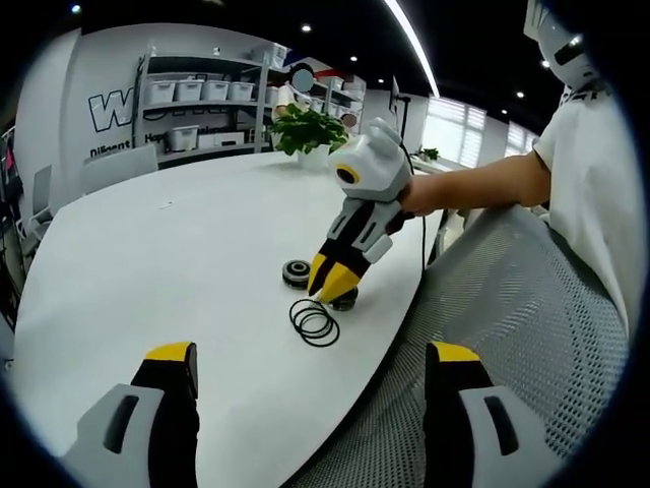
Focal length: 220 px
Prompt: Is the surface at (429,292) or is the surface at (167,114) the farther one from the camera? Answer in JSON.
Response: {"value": "surface at (167,114)"}

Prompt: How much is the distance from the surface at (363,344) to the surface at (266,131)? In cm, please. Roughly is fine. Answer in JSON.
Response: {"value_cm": 285}

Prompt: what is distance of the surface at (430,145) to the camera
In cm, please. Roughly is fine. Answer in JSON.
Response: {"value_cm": 457}

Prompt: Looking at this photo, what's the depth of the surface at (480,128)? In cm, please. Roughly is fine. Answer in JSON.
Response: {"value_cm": 357}

